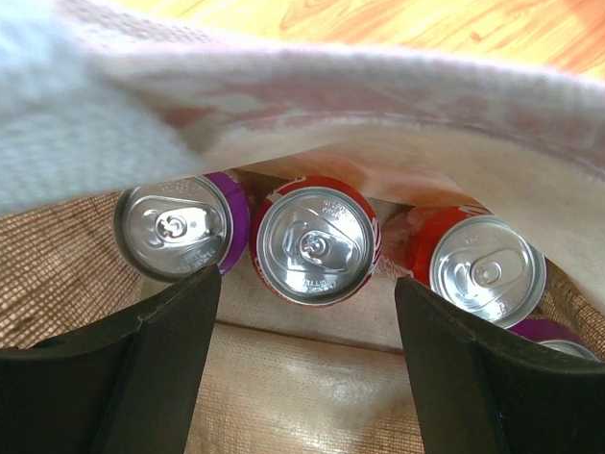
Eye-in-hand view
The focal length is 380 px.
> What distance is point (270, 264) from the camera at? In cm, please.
approximately 16.9 centimeters
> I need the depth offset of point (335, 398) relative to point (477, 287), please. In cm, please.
approximately 10.3 centimeters
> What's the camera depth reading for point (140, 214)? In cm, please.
approximately 17.0 centimeters
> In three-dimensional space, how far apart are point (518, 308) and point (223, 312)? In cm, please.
approximately 19.7 centimeters
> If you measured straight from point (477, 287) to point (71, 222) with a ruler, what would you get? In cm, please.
approximately 18.0 centimeters
